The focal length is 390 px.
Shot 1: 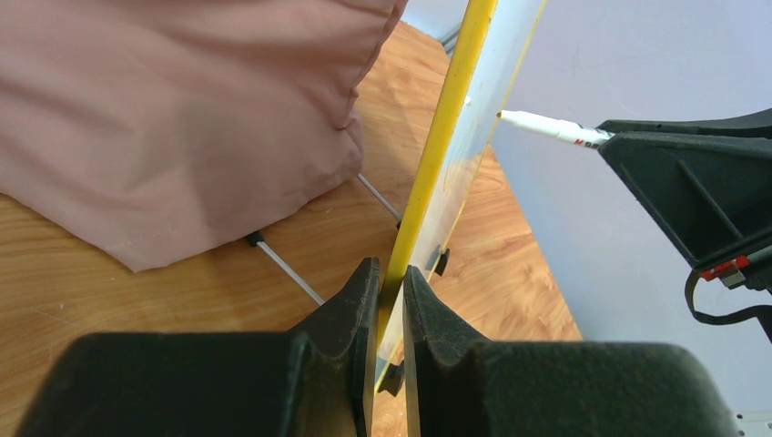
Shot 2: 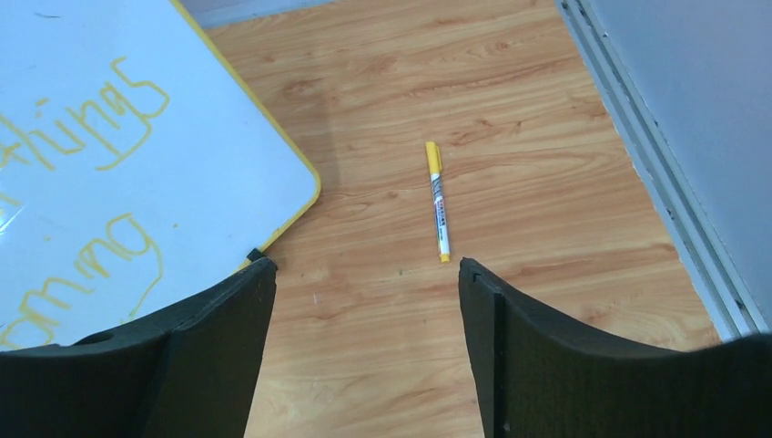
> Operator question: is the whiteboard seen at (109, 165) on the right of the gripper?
no
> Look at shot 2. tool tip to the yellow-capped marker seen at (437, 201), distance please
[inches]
10.9 in
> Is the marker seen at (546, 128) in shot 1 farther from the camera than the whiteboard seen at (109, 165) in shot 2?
no
